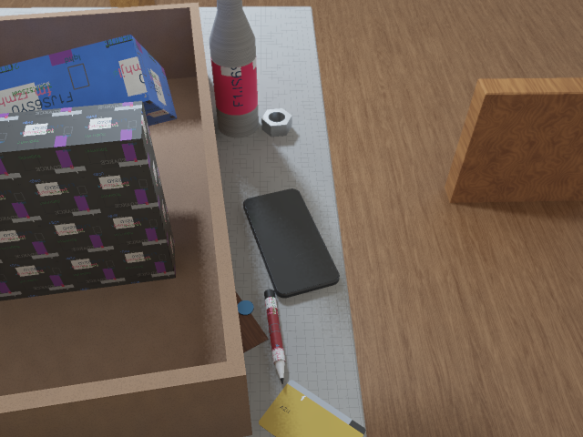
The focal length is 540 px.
Give me the depth of the card at pixel (306, 416). In mm, please. 509 mm.
What's the depth to the phone at pixel (290, 243) in mm? 641 mm.
how far apart the card at pixel (306, 416) and the spot at pixel (579, 282)
In mm, please. 1419 mm.
